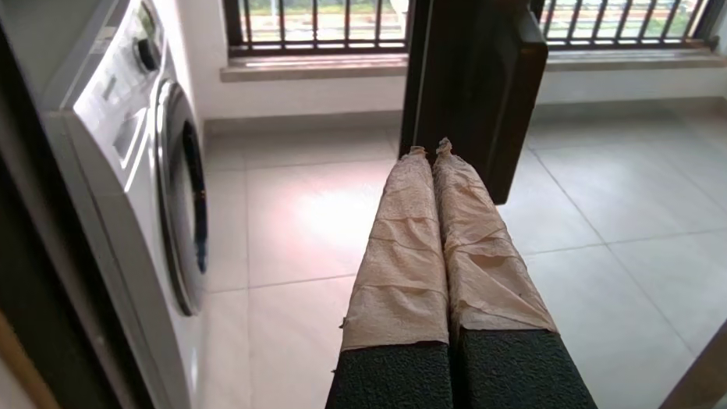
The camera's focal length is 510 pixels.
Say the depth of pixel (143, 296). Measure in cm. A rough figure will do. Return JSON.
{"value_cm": 87}
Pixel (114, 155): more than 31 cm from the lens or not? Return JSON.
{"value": true}
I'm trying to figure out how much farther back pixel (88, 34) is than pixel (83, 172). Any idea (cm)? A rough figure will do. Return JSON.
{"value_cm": 14}
